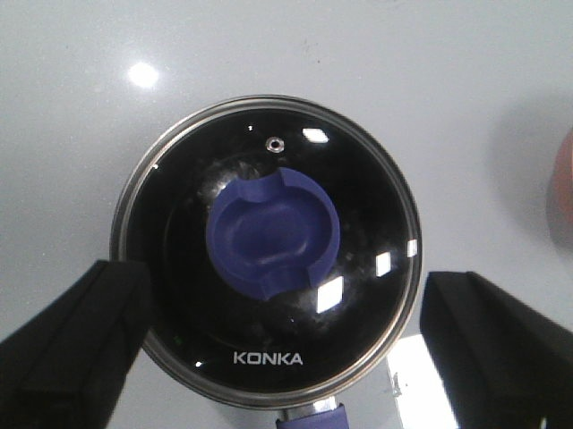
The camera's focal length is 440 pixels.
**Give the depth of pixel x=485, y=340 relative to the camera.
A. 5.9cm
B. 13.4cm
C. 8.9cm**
C.

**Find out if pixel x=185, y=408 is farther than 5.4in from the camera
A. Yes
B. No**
A.

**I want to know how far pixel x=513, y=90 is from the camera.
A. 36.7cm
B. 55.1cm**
A.

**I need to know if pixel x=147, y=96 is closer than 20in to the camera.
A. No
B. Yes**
B.

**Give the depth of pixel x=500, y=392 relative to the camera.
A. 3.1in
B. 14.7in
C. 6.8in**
A.

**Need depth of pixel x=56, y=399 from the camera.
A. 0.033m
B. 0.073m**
B.

